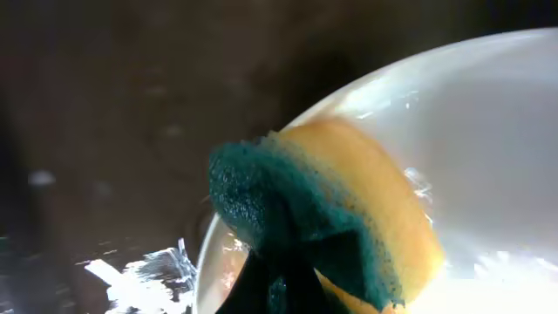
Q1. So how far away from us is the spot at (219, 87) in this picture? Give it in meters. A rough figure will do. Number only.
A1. 0.10

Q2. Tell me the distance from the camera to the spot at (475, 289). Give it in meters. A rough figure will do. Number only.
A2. 0.10

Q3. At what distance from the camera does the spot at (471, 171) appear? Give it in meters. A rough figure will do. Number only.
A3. 0.09

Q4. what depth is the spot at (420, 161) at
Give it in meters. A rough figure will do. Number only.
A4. 0.09

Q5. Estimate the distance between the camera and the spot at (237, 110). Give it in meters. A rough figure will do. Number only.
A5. 0.10

